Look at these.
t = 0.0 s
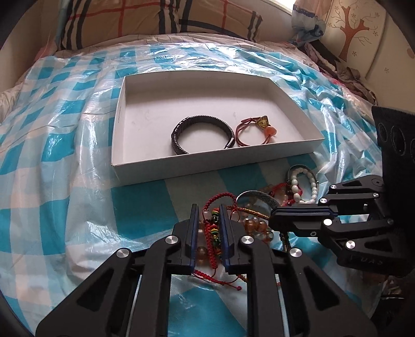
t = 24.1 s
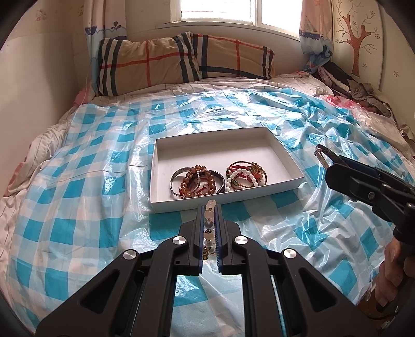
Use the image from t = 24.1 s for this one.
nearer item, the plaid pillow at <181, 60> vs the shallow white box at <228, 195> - the shallow white box
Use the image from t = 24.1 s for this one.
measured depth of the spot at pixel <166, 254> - 68 mm
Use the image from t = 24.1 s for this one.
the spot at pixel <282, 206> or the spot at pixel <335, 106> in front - the spot at pixel <282, 206>
